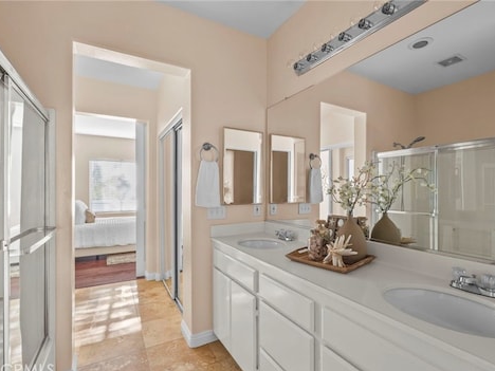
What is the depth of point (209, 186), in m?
2.080
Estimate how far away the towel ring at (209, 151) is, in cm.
212.9
